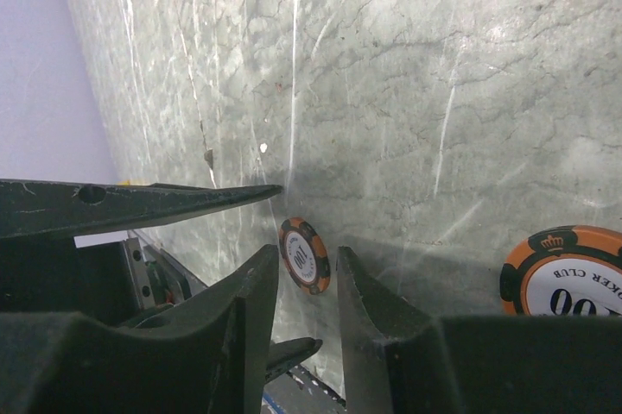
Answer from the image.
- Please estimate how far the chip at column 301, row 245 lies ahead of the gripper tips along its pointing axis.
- Approx. 0.022 m.
